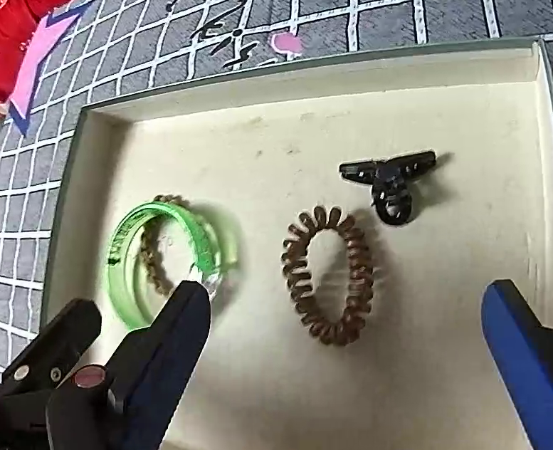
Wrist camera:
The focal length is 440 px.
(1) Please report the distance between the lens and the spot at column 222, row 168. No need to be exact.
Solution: 250 mm.
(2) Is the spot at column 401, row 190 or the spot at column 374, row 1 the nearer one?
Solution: The spot at column 401, row 190.
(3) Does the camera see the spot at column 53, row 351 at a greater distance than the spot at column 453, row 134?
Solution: No.
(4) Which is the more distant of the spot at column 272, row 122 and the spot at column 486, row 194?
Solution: The spot at column 272, row 122.
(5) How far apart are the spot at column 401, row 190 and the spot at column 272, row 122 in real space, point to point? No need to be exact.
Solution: 91 mm.
